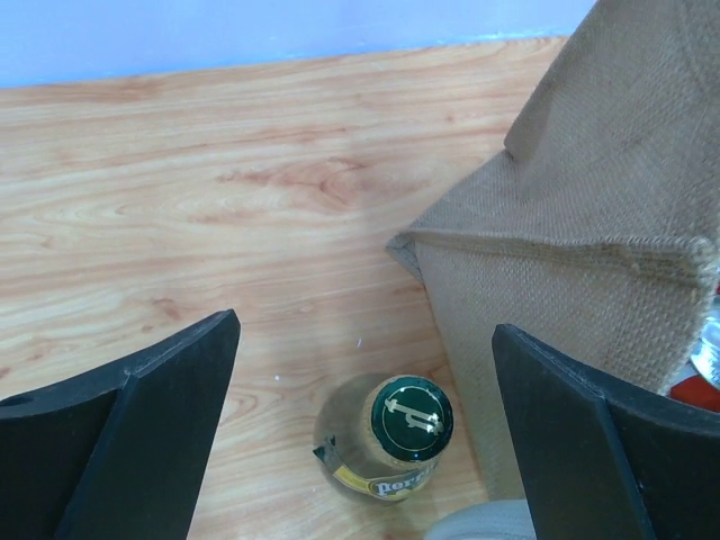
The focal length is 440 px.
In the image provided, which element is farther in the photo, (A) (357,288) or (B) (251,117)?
(B) (251,117)

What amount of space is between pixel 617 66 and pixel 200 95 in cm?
34.8

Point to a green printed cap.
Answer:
(407, 426)

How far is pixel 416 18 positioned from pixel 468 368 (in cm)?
34.2

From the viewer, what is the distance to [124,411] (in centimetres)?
8.3

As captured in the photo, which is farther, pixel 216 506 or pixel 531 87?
pixel 531 87

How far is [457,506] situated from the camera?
288 mm

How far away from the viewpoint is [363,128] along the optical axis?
40.6 centimetres

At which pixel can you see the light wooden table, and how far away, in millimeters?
[201, 201], 363 millimeters

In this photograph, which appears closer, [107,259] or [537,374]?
[537,374]

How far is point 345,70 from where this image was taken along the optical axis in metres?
0.433

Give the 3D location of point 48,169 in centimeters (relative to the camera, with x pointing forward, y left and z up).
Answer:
(36.4, 26.7, 8.8)

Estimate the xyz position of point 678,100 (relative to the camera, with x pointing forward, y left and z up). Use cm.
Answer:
(16.0, -11.5, 6.4)

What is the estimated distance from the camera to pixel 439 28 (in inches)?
17.32

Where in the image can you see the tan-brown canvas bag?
[584, 201]

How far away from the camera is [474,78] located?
44.3 cm

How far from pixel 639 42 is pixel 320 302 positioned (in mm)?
246

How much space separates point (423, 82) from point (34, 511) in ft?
1.465

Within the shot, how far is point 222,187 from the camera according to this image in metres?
0.370

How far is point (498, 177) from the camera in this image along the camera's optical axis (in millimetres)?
357
